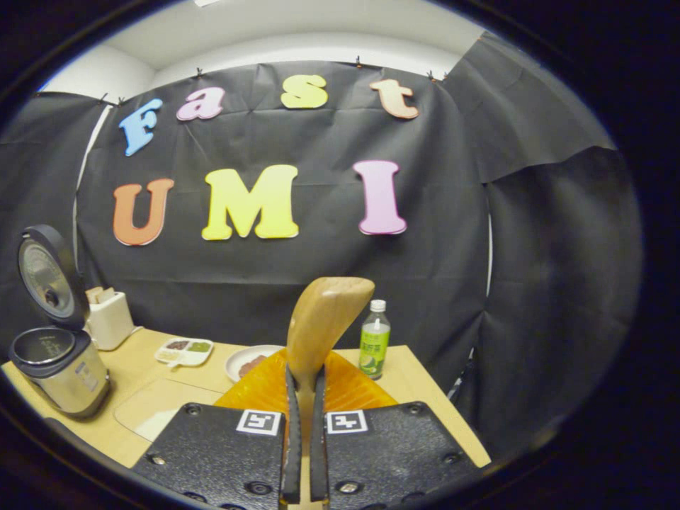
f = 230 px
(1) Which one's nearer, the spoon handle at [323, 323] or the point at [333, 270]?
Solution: spoon handle at [323, 323]
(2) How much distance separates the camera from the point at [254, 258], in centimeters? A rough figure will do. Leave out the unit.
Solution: 76
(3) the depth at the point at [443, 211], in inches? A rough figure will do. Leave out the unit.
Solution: 32
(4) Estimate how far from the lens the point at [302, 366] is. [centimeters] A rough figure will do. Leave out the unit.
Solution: 10
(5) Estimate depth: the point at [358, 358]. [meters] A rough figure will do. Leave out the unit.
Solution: 0.57
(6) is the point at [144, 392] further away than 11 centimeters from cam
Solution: yes
